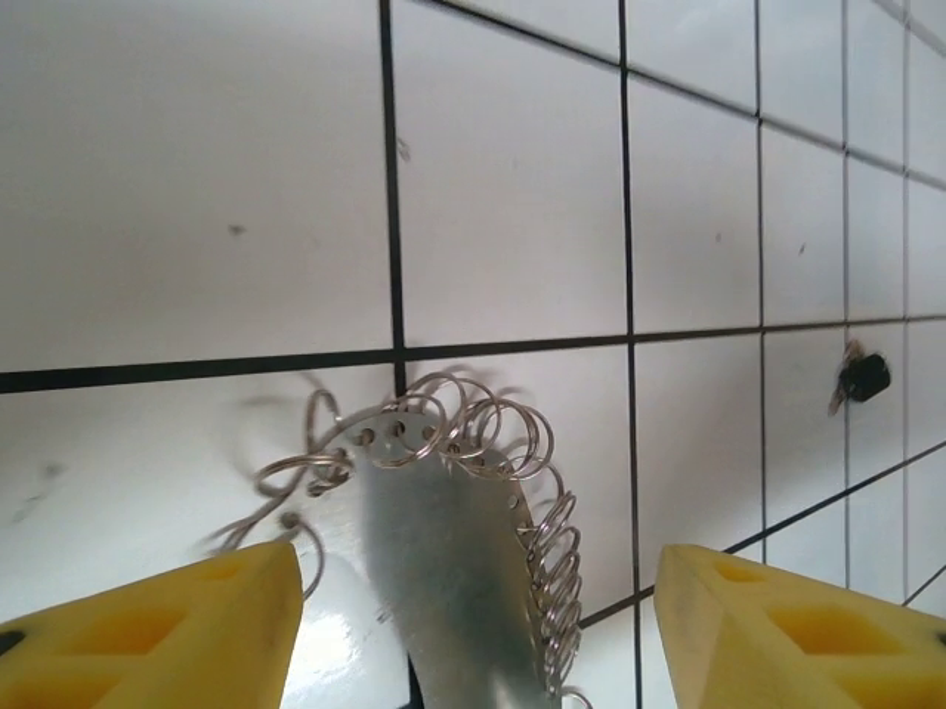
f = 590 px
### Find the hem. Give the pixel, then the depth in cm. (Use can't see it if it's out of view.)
can't see it

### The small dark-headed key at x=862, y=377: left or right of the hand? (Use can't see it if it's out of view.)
right

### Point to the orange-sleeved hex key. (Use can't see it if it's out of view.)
can't see it

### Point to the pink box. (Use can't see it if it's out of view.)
can't see it

